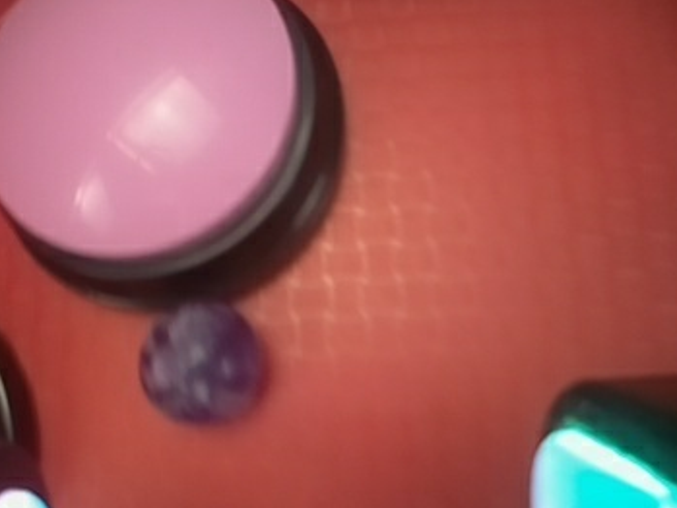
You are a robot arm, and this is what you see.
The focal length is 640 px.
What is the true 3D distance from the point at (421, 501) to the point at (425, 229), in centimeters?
6.2
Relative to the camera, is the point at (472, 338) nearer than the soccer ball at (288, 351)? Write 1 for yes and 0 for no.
soccer ball not found
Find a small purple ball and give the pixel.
(204, 359)
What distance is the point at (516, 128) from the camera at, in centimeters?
15.6
